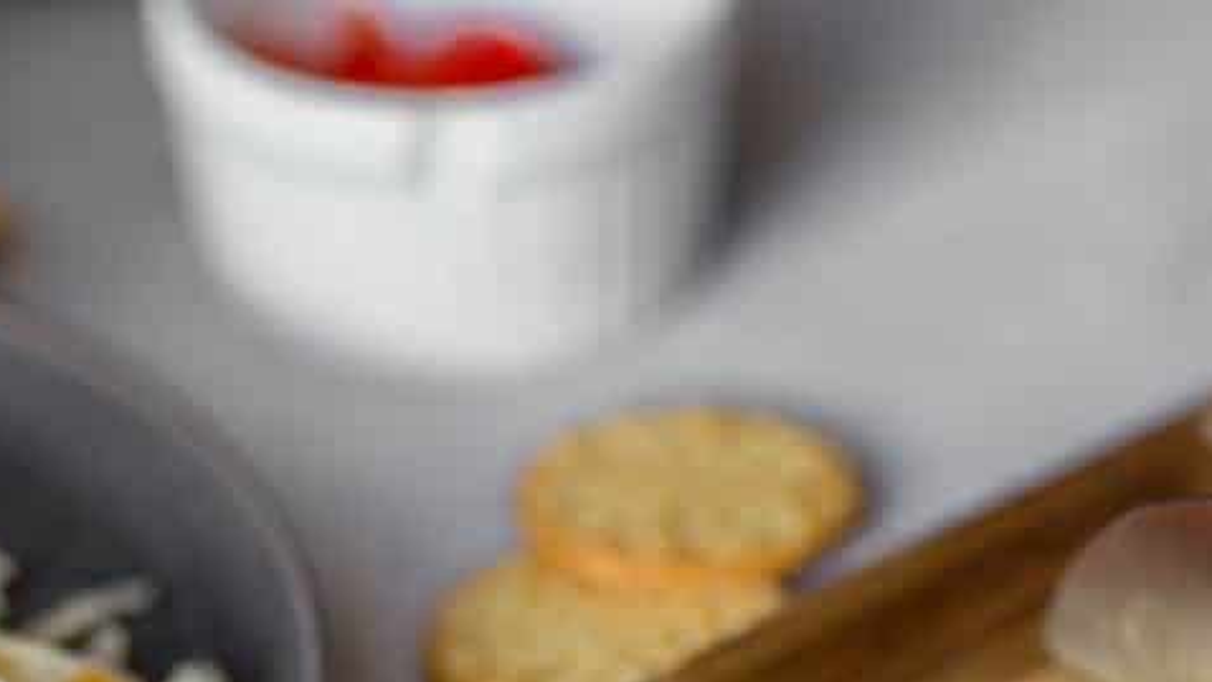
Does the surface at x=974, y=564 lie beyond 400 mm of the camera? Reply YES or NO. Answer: YES.
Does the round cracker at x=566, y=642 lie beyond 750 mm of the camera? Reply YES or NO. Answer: NO.
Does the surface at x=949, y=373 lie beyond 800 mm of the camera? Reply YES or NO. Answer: NO.
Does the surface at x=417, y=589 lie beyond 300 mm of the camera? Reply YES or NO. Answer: YES.
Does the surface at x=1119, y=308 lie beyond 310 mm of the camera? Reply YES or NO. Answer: YES.
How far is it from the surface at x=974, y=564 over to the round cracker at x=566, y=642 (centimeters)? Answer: 6
